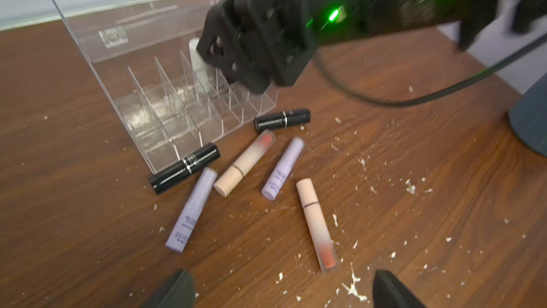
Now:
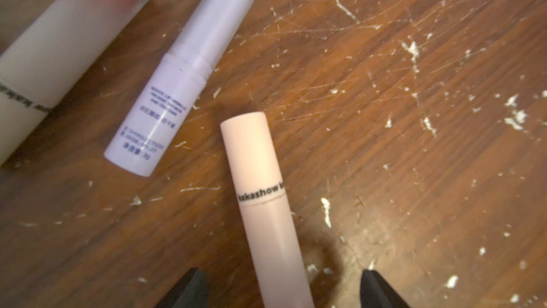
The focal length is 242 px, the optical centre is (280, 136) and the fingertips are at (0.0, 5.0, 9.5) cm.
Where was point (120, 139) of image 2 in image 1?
[268, 184]
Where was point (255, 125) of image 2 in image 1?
[308, 182]
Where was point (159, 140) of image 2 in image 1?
[278, 186]
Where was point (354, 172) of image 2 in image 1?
[344, 205]
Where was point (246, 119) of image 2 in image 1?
[305, 180]
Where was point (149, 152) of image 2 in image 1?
[276, 189]
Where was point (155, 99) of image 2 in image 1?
[278, 173]
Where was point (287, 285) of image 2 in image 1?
[323, 236]
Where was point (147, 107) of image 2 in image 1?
[276, 175]
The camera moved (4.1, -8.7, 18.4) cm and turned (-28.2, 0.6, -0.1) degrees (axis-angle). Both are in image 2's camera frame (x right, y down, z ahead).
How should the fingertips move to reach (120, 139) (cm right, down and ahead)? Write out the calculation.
Match in image 1: (268, 184)
Lens distortion: small
Without the rotation = (268, 184) rotated by (28.2, -0.6, 0.1) degrees = (265, 62)
Shift in x = 265 − 120 = 145 px
Pixels from centre = 265 − 280 = -15 px
Depth = (focal length × move right − pixels from centre × move ahead) ÷ shift = (242 × 4.1 − (-15) × 18.4) ÷ 145 = (992.2 − (-276)) ÷ 145 = 1268.2 ÷ 145 = 8.7 cm
Right of the camera = (x − centre x) × depth ÷ focal length = (120 − 280) × 8.7 ÷ 242 = -5.8 cm
Down from the camera = (y − centre y) × depth ÷ focal length = (139 − 136) × 8.7 ÷ 242 = 0.1 cm
Offset = (right, down, depth) − fingertips = (-5.8, 0.1, 8.7) − (0.0, 5.0, 9.5) = (-5.8, -4.9, -0.8) cm
Between the fingers? no
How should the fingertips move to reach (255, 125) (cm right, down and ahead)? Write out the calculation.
Match in image 1: (308, 182)
Lens distortion: small, but non-square pixels can throw off triangulation
Estimated depth ≈ 9.4 cm
Right of the camera = (x − centre x) × depth ÷ focal length = (255 − 280) × 9.4 ÷ 242 = -1.0 cm
Down from the camera = (y − centre y) × depth ÷ focal length = (125 − 136) × 9.4 ÷ 242 = -0.4 cm
Offset = (right, down, depth) − fingertips = (-1.0, -0.4, 9.4) − (0.0, 5.0, 9.5) = (-1.0, -5.4, -0.1) cm
Between the fingers? no
